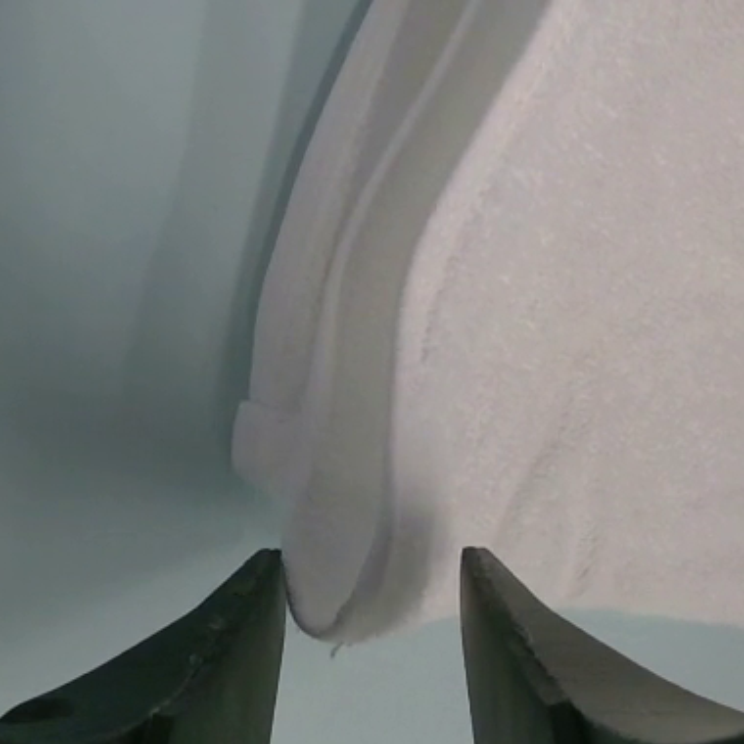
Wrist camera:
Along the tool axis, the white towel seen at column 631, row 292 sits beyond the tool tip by 6.3 cm.
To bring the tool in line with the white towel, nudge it right.
